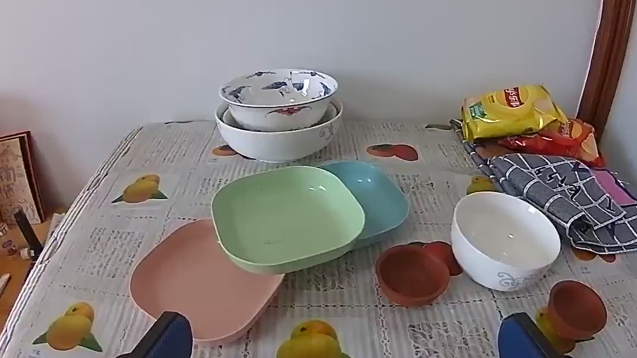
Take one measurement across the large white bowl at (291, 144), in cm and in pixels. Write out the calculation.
Real span: about 16.8 cm
Opposite edges: (220, 134), (337, 129)
Span in the image = sqrt((337 - 220)^2 + (134 - 129)^2) = 117 px
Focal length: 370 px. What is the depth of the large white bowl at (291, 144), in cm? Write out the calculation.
Distance from the camera = focal length * real span / span in the image = 370 * 16.8 / 117 = 53.1 cm
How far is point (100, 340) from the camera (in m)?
0.28
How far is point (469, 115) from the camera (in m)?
0.59
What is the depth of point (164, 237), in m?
0.40
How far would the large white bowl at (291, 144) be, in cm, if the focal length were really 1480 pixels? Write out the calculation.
Distance from the camera = focal length * real span / span in the image = 1480 * 16.8 / 117 = 212.5 cm
